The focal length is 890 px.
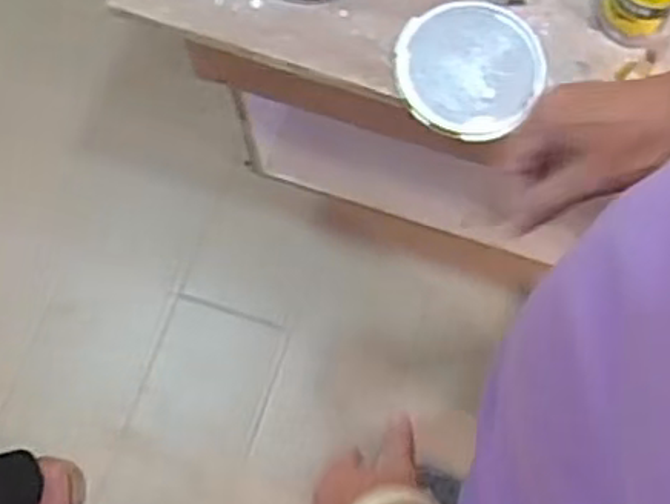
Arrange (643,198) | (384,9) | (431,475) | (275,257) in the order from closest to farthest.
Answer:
1. (643,198)
2. (384,9)
3. (431,475)
4. (275,257)

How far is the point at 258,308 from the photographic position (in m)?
1.581

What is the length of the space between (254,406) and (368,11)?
0.779m

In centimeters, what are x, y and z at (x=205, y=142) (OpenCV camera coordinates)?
(-23.3, -19.7, 163.2)

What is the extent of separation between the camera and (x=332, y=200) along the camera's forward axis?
5.257 feet

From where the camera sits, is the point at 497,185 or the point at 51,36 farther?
the point at 51,36

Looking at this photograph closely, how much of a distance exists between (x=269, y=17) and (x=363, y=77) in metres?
0.122

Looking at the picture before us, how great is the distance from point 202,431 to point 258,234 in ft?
1.178

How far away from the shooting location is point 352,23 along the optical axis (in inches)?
38.87

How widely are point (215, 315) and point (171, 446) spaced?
23.4 centimetres

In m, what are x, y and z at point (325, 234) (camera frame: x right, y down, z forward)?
(-0.017, -0.031, 1.608)

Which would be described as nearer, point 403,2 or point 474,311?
point 403,2

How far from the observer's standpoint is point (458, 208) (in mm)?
1541

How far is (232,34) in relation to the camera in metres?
0.982

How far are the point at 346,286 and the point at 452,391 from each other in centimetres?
26.3

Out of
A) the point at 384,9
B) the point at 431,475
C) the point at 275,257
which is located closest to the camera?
the point at 384,9

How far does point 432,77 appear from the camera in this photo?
3.108ft

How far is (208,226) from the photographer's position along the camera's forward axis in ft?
5.318

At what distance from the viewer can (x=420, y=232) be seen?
1.590 m

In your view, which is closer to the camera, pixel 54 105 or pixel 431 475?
pixel 431 475

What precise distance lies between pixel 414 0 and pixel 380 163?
0.549 meters

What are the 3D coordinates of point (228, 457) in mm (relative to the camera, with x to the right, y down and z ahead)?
(-179, 345, 1505)

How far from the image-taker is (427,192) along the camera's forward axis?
154.4 cm
